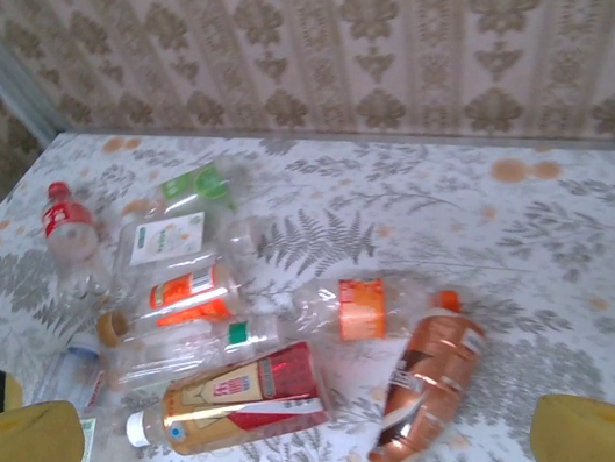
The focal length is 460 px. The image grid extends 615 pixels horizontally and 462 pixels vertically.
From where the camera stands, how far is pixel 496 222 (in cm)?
49.7

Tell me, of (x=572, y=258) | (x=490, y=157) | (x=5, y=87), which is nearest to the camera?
(x=572, y=258)

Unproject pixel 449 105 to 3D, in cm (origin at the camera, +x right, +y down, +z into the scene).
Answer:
(18.0, -15.9, 58.4)

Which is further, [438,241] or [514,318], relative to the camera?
[438,241]

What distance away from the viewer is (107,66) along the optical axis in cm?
71.5

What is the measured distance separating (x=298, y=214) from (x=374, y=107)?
18.6 centimetres

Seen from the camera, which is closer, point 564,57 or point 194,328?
point 194,328

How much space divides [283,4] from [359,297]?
36.2 cm

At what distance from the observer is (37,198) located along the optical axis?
724 millimetres

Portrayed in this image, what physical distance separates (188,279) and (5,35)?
0.58 metres

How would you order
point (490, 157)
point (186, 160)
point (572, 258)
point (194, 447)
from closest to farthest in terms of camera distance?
point (194, 447) → point (572, 258) → point (490, 157) → point (186, 160)

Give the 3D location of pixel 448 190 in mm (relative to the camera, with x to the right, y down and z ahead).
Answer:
(166, -48, 541)

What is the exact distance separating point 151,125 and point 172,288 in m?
0.43

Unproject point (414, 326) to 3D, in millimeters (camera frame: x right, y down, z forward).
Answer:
(99, 88, 420)

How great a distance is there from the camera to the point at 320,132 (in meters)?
0.68

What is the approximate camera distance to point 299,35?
0.57 metres

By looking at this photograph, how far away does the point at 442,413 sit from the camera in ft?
1.14

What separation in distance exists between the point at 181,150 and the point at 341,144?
0.26 metres

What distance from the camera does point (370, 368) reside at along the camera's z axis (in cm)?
42.9

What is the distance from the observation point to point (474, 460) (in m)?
0.36

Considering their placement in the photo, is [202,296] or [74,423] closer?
[74,423]

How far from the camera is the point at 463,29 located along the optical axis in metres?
0.50

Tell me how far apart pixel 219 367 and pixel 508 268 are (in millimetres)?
301
